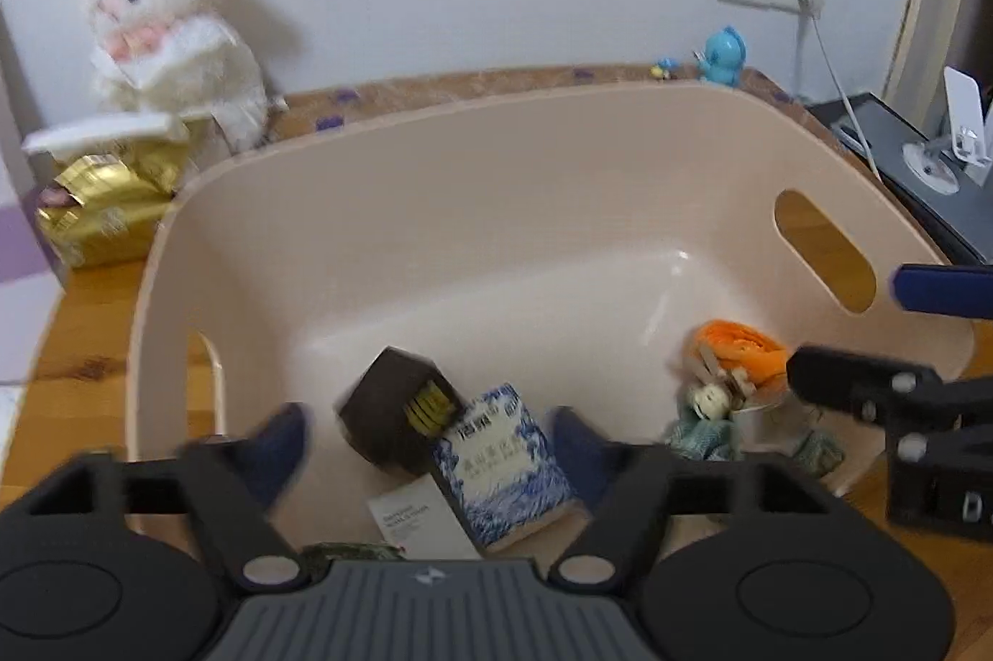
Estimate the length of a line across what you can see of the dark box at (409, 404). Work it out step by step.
True span ≈ 5.0 cm
Edges: (364, 458), (439, 370)
Span in pixels = √((439 - 364)² + (458 - 370)²) = 116 px
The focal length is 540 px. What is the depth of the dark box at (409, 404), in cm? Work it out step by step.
Depth = focal length · true span / span in pixels = 540 · 5.0 / 116 = 23.3 cm
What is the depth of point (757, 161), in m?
0.251
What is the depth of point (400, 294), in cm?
29.6
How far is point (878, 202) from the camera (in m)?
0.180
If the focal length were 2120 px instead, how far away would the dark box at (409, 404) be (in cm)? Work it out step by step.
Depth = focal length · true span / span in pixels = 2120 · 5.0 / 116 = 91.4 cm
